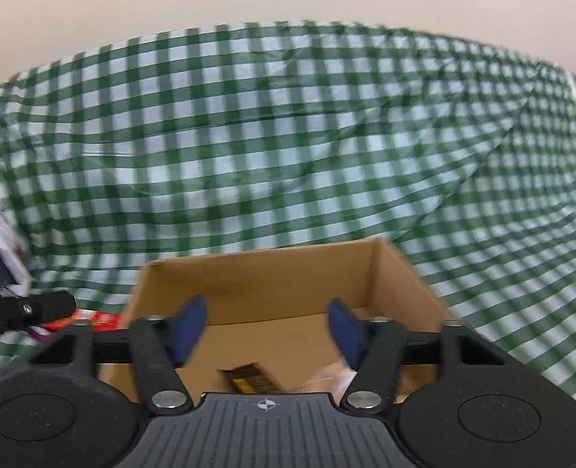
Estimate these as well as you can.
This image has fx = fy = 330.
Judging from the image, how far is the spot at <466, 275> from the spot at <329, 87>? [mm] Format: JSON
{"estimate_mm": 431}
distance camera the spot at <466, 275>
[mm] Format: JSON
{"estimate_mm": 505}
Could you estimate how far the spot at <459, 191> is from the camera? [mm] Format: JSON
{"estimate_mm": 638}
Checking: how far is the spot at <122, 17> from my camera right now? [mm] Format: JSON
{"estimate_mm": 558}
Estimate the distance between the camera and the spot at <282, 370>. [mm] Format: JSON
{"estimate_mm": 334}
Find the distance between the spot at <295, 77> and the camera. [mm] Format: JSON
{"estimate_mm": 583}
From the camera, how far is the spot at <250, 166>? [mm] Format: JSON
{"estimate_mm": 594}
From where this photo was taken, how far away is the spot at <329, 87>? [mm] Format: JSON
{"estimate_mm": 598}
